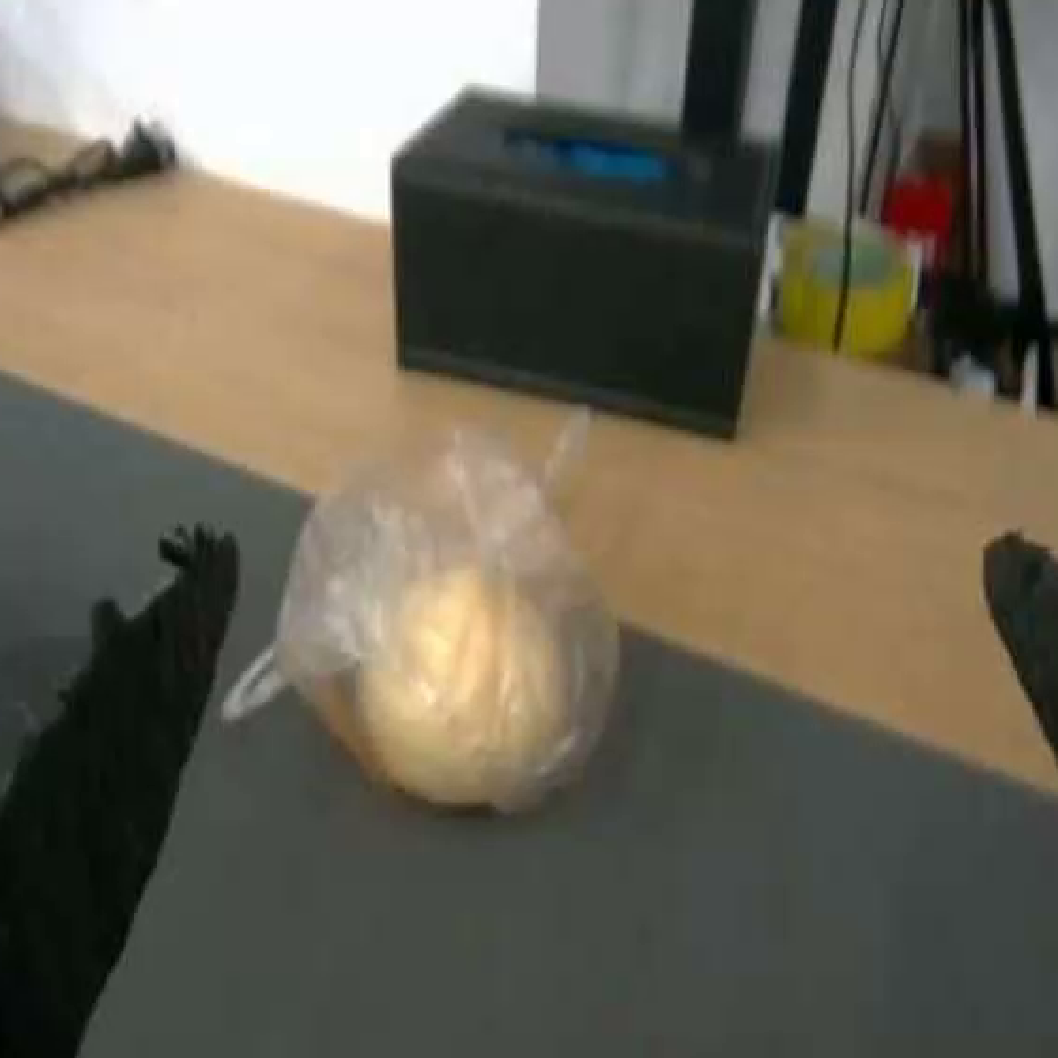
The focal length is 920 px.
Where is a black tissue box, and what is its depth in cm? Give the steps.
Location: (576, 247)
Endpoints: (393, 218), (756, 294)
Apparent size = sqrt((756 - 393)**2 + (294 - 218)**2) = 371 px
Actual size ~ 19.8 cm
Depth = focal length * actual size / apparent size = 920 * 19.8 / 371 = 49.1 cm
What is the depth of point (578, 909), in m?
0.306
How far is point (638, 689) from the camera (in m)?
0.376
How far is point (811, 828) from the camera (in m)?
0.333
